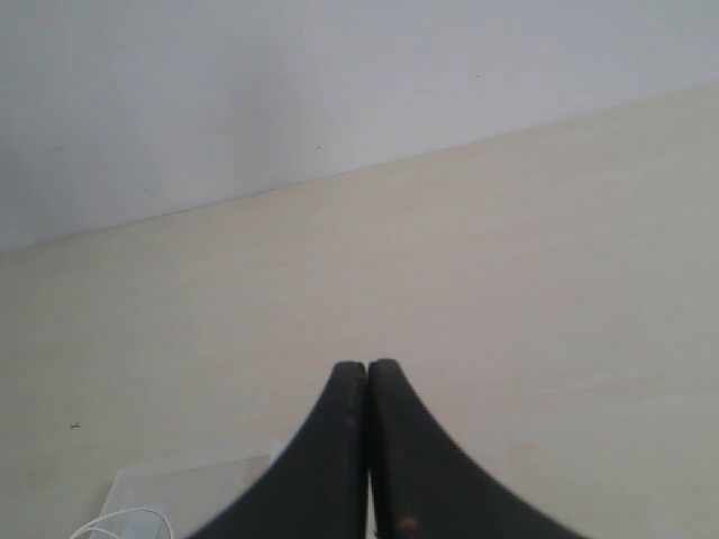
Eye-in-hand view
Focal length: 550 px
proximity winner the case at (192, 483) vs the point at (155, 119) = the case at (192, 483)
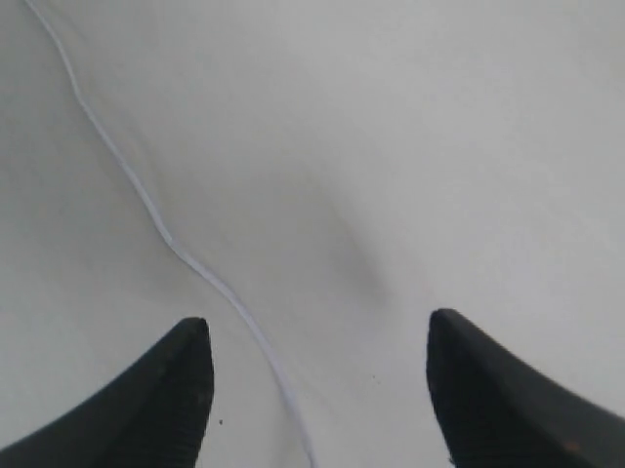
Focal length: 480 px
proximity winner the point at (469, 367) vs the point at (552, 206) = the point at (469, 367)
